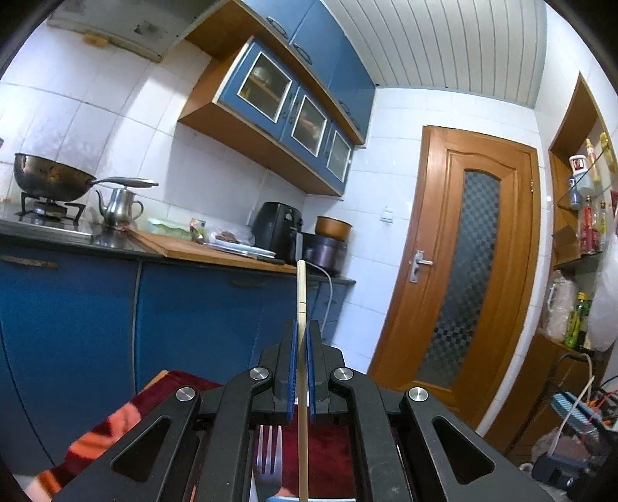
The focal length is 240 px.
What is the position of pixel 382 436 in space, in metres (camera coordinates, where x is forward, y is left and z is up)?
(0.050, -0.021, -0.046)

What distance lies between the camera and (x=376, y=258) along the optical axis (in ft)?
4.683

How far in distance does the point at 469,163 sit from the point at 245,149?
4.245 ft

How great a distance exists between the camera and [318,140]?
1195 mm

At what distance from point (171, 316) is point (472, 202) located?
1506 mm

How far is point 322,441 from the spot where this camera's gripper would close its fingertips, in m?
0.292

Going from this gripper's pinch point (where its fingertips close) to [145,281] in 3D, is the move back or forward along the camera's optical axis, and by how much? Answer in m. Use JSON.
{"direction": "forward", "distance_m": 0.335}

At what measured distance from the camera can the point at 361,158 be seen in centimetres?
152.8

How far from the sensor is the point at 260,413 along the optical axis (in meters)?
0.063

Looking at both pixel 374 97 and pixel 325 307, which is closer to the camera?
pixel 325 307

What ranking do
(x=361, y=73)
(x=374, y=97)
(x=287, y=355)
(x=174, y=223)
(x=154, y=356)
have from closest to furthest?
(x=287, y=355) → (x=154, y=356) → (x=174, y=223) → (x=361, y=73) → (x=374, y=97)

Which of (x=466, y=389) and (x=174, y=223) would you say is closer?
(x=174, y=223)

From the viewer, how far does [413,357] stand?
1.169 metres

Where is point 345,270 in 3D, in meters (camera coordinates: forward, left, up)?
(1.525, -0.268, -0.036)

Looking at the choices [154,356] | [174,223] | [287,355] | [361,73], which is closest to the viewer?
[287,355]

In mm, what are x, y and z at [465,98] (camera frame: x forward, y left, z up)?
(1117, -1181, 1212)

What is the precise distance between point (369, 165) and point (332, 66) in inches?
28.40

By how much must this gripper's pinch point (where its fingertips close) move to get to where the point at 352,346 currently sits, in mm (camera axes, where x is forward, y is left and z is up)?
(1314, -310, -487)

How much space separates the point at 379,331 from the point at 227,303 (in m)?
1.006

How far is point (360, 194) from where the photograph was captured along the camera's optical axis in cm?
151.6

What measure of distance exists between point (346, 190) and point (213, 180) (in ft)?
2.950

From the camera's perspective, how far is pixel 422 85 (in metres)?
1.277

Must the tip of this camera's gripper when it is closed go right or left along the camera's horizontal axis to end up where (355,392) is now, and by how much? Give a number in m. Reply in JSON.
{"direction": "right", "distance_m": 0.017}

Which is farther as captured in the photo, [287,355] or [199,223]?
[199,223]

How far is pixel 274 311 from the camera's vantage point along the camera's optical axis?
35.85 inches

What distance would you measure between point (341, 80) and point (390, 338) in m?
1.528

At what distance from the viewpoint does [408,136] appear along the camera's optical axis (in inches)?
53.30
